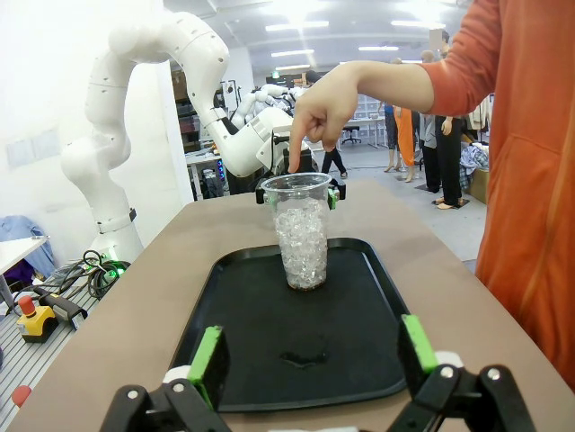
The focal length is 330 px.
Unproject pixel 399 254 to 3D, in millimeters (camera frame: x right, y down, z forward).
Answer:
(177, 42, 471)

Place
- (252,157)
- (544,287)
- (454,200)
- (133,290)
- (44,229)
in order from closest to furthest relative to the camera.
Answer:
1. (544,287)
2. (133,290)
3. (252,157)
4. (44,229)
5. (454,200)

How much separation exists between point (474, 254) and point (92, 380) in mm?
2425

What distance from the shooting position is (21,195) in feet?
6.241

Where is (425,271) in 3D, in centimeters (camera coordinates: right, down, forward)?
(19.3, 6.0, 41.0)

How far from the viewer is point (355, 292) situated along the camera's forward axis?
394 mm

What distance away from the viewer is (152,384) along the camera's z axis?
292 millimetres

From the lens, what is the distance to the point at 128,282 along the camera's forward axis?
53.2cm

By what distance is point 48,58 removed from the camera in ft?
5.145

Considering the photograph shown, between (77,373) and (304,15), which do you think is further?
(304,15)

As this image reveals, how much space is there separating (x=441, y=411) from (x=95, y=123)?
0.898 m

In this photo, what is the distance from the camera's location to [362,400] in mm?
237

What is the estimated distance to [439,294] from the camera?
1.170 feet

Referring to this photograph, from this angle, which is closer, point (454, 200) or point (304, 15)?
point (454, 200)

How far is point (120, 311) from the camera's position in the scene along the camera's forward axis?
1.433 ft

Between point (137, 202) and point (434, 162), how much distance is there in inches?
120.17

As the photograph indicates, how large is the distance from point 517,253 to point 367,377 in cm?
23.6

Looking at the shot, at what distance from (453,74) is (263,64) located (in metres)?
5.588

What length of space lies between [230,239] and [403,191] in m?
3.431

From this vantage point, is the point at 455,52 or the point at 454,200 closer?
the point at 455,52

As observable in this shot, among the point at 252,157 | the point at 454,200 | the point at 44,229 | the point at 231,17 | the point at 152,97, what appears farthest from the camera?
the point at 231,17

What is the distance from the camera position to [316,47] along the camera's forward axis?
5.167m

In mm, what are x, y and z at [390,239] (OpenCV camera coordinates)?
(180, 22, 523)
